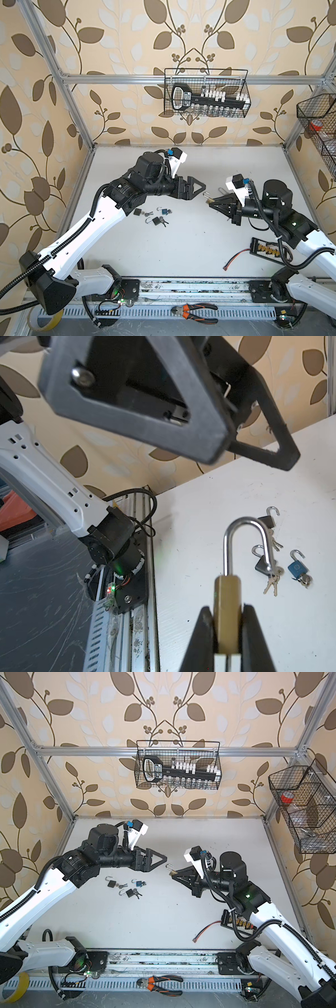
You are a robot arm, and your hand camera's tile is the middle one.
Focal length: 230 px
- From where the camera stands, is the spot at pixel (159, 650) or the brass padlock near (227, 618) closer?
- The nearer one is the brass padlock near (227, 618).
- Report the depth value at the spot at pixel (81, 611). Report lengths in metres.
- It's roughly 0.544 metres from the lens.
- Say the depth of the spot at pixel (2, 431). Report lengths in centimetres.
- Estimated at 39.7 centimetres.
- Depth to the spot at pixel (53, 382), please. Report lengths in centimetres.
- Estimated at 10.5 centimetres.
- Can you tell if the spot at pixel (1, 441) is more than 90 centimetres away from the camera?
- no
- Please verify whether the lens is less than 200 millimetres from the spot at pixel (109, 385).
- yes
